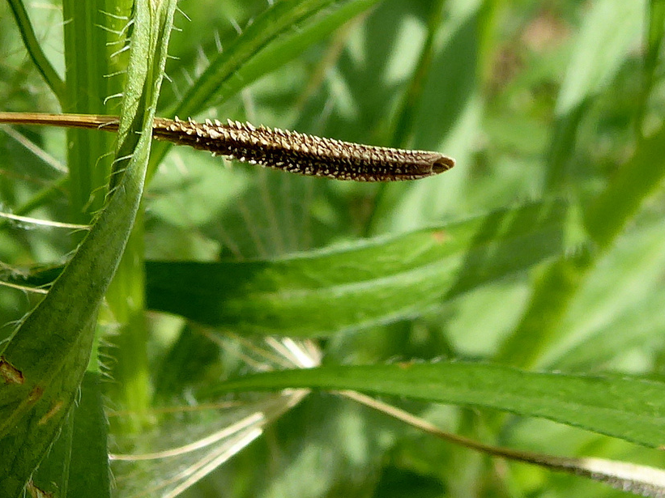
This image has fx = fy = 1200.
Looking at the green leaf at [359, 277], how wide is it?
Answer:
The breadth of the green leaf at [359, 277] is about 5 millimeters.
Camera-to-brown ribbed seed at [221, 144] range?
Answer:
In this image, the depth of the brown ribbed seed at [221, 144] is roughly 58 millimeters.
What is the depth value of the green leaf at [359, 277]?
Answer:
Looking through the camera, the green leaf at [359, 277] is about 73 millimeters away.
